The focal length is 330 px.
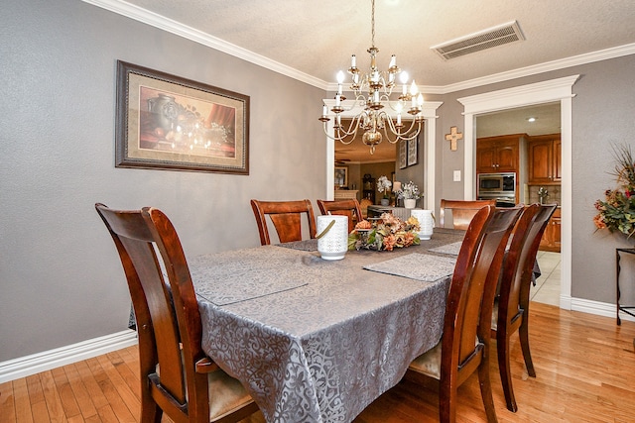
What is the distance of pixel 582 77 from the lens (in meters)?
3.04

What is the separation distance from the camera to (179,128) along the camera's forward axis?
2.52 meters

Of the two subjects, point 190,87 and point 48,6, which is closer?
point 48,6

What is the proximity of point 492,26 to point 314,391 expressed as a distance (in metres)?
2.85

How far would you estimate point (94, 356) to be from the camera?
216 centimetres

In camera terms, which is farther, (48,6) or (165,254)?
(48,6)

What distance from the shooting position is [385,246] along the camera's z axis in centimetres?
166

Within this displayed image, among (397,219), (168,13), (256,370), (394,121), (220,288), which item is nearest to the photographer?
(256,370)

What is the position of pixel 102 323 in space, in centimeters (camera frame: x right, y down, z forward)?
(-144, 75, 221)

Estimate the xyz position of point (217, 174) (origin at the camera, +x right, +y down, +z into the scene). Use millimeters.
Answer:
(-843, -310, 2799)

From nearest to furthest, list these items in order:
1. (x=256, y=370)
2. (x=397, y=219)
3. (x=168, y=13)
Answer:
1. (x=256, y=370)
2. (x=397, y=219)
3. (x=168, y=13)

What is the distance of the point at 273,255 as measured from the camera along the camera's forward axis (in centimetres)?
157

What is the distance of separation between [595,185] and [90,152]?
405 centimetres

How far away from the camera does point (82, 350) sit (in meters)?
2.12

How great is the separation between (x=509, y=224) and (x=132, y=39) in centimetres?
257

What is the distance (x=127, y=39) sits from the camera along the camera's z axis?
2266 mm

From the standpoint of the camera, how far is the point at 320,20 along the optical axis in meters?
2.39

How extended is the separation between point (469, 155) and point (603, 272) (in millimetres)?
1648

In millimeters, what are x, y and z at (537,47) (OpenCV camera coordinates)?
(1875, -1405, 2826)

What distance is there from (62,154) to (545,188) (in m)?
7.42

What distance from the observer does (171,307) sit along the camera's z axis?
0.93 m

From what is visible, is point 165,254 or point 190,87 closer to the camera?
point 165,254

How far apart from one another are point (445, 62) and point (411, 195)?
1873 mm
